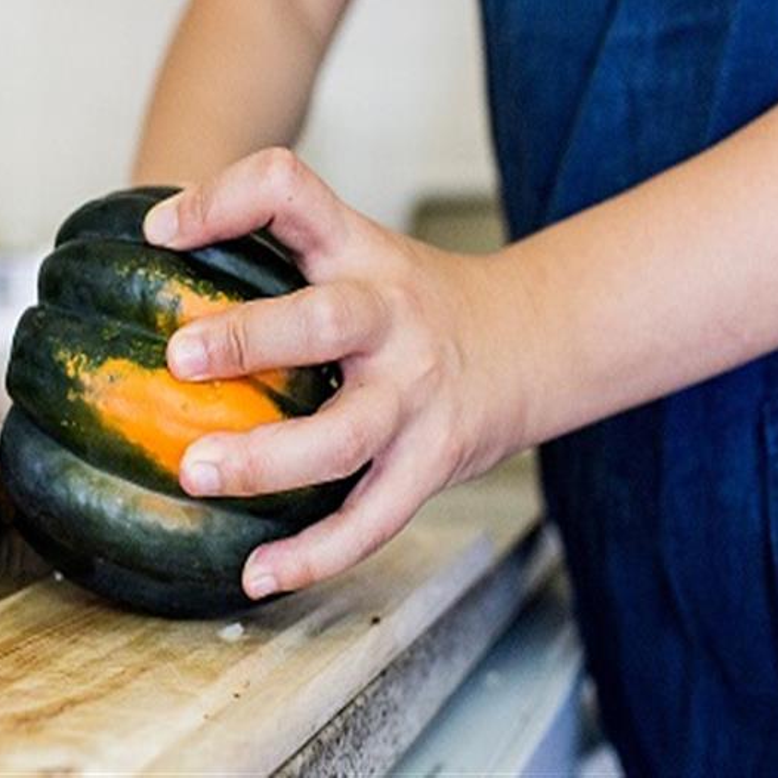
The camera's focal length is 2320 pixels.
**Question:** I'm curious how wide the acorn squash located at column 144, row 414 is. (Unit: meters) Return JSON.
**Answer:** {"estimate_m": 0.131}

**Question:** The acorn squash located at column 144, row 414 is how far from the camera? (Unit: meters) Return JSON.
**Answer:** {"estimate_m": 0.702}

